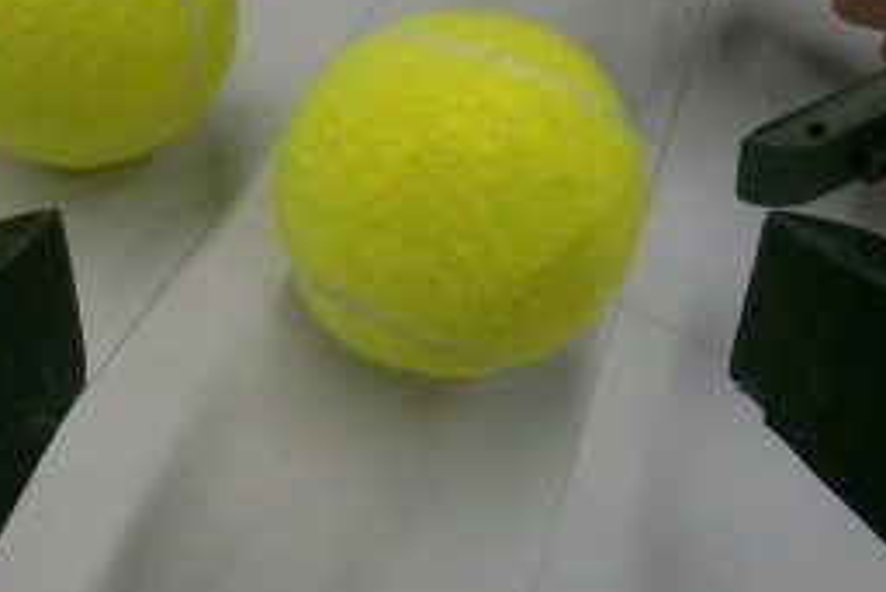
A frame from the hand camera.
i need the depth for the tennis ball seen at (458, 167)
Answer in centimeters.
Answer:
11.0 centimeters
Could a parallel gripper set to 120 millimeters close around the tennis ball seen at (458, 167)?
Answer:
yep
